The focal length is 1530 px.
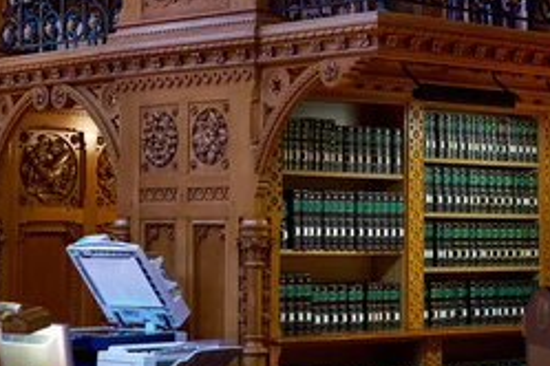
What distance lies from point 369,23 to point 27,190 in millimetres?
3756

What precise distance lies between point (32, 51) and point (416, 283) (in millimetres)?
2835

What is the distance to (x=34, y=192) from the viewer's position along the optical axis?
9.96 metres

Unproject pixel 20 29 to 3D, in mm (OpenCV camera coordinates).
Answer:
(-1577, -953, 9453)

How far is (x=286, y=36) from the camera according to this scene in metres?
7.41

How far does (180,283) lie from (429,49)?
1.94 meters

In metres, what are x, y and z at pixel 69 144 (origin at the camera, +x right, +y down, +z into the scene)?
(-1.37, -0.26, 10.19)

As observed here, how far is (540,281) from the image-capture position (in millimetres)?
9123

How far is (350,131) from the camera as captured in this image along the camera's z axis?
833 centimetres

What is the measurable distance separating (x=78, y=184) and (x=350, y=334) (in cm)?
278

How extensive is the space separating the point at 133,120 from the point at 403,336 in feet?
6.24

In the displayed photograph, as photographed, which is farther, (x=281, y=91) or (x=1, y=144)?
(x=1, y=144)

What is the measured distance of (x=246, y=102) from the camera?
7.77 metres

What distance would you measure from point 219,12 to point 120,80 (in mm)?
909

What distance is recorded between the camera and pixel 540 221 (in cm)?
914

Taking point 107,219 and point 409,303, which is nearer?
point 409,303

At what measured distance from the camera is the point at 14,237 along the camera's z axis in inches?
385

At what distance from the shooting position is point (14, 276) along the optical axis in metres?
9.74

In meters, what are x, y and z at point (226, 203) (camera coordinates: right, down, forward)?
(-0.25, 0.11, 7.89)

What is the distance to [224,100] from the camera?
7.92 meters
